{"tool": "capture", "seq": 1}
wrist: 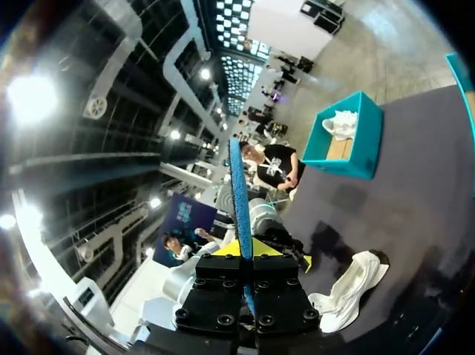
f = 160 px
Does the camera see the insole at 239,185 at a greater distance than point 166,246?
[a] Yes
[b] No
[b] No

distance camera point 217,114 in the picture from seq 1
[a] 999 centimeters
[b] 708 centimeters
[b] 708 centimeters

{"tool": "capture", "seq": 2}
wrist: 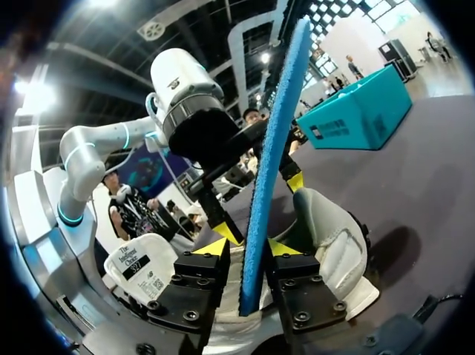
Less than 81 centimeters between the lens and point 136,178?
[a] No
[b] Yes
[a] No

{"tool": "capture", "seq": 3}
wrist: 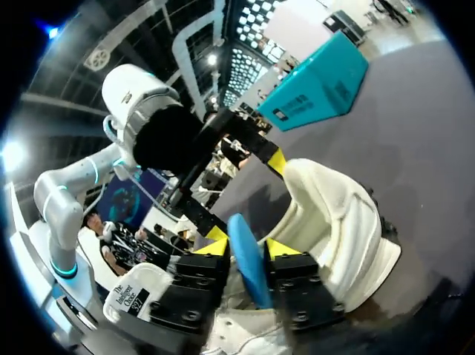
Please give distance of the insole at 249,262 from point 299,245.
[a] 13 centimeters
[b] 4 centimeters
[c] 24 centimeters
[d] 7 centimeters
[d] 7 centimeters

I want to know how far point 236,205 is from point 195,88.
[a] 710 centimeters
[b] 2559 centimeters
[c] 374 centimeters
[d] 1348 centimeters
[a] 710 centimeters

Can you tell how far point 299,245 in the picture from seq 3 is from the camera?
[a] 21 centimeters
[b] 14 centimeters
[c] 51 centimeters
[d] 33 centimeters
[b] 14 centimeters

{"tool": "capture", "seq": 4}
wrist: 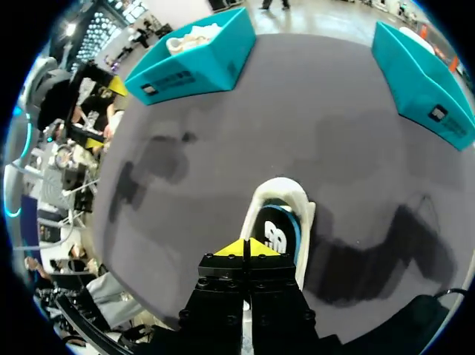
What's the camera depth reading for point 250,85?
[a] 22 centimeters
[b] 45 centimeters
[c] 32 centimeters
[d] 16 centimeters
[c] 32 centimeters

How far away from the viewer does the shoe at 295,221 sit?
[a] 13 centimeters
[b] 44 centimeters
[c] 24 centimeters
[a] 13 centimeters

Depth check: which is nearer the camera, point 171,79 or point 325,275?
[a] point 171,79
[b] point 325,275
[b] point 325,275

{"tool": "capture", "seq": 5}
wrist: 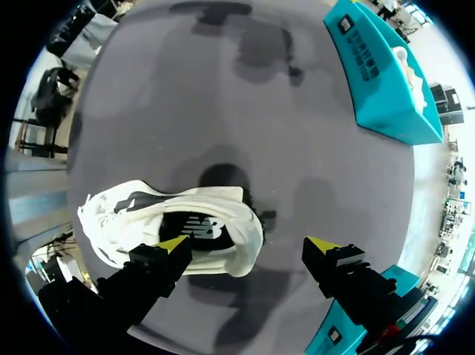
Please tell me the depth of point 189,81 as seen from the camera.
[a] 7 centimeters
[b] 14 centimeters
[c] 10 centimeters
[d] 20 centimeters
[d] 20 centimeters

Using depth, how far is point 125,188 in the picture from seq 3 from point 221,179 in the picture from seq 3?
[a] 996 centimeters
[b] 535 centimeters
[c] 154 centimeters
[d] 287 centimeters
[c] 154 centimeters

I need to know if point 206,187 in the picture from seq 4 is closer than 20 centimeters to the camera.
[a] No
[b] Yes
[a] No

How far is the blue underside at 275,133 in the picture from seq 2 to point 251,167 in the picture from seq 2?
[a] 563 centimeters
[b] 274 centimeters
[b] 274 centimeters

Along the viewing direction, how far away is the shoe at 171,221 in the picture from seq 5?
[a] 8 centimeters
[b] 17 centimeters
[b] 17 centimeters

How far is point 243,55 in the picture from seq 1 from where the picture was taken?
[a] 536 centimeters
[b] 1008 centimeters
[a] 536 centimeters

